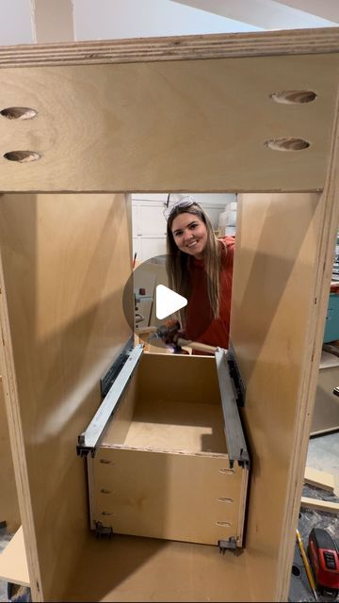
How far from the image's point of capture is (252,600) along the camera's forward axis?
0.55 m

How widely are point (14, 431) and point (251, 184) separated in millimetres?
500

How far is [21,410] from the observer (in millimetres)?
470

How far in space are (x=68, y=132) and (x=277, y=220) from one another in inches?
16.9

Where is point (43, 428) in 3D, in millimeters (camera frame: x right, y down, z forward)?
(-228, 230, 544)

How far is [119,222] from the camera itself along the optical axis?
1.06 m

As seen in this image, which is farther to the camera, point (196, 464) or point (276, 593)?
point (196, 464)

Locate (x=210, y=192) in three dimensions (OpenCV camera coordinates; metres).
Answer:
(0.05, -0.14, 0.39)

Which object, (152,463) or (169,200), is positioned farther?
(169,200)

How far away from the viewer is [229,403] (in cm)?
87

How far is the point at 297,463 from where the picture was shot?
1.41 feet

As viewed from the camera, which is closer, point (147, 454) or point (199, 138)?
point (199, 138)

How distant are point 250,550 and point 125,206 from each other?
1093 millimetres

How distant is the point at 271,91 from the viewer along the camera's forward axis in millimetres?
360

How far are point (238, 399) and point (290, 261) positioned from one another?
0.54 m

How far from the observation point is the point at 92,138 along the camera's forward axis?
0.39m

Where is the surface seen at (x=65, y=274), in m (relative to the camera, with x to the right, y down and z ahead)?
(-0.22, -0.06, 0.64)

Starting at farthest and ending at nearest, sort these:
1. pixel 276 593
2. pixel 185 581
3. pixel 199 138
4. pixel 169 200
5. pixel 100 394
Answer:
pixel 169 200, pixel 100 394, pixel 185 581, pixel 276 593, pixel 199 138

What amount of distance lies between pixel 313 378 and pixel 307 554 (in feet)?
2.44

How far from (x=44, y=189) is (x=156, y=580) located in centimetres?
77

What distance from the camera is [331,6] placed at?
1.17 metres

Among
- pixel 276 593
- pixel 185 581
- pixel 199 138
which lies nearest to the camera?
pixel 199 138

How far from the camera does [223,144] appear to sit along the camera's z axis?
1.24ft
